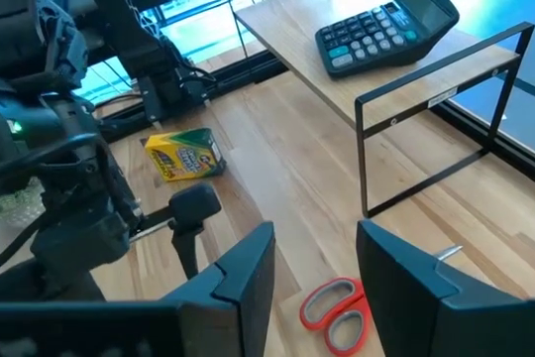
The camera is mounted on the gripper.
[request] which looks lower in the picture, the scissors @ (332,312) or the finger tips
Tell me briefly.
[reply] In the picture, the scissors @ (332,312) appears lower than the finger tips.
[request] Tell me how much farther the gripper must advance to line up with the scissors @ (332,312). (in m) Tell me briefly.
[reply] Roughly 0.167 metres.
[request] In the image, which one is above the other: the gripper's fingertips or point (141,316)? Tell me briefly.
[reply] The gripper's fingertips appear above point (141,316) in the image.
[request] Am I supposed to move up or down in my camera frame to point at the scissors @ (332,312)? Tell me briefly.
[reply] Nudge it down.
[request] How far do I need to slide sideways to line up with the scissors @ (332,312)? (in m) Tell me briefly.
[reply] I'd say 0.031 metres to the right.
